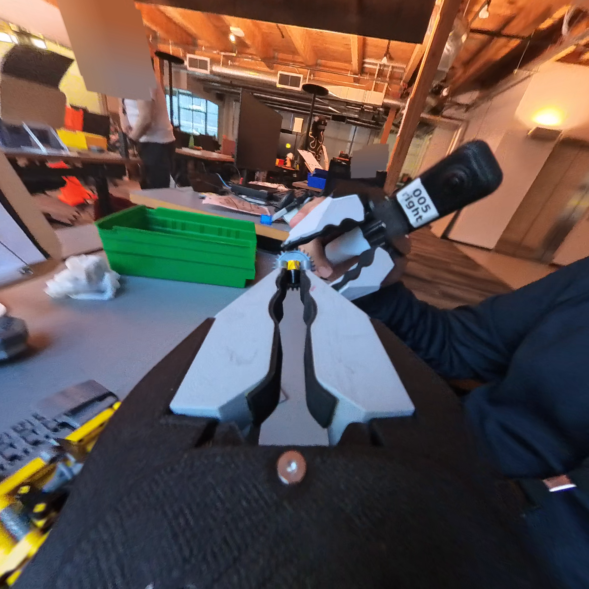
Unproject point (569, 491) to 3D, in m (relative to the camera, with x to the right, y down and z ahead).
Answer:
(0.214, 0.153, 0.192)

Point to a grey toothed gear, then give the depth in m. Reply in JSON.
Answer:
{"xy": [294, 257], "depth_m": 0.149}

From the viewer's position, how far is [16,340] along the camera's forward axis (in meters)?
0.278

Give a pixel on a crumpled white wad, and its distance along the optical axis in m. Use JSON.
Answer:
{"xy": [83, 277], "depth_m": 0.407}

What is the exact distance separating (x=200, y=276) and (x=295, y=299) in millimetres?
208

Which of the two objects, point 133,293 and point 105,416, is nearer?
point 105,416

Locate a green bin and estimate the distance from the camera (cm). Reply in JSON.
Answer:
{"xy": [178, 245], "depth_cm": 47.7}

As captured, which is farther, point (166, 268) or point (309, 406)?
point (166, 268)

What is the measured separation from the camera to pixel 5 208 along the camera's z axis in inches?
13.01

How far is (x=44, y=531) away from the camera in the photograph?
13.6 centimetres

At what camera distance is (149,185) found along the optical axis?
224.5cm

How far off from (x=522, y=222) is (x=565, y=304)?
6270 mm

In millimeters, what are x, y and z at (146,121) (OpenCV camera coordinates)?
(-1129, -1321, 1885)

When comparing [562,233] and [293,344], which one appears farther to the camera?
[562,233]

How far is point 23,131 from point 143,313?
1937 millimetres

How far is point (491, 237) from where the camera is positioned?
4927 mm

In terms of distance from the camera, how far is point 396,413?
6.4 centimetres

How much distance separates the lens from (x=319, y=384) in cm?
7.0

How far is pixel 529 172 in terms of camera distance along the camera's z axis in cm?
437.0

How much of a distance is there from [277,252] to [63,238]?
543 mm

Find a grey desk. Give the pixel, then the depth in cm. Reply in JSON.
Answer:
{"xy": [133, 321], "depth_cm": 38.5}
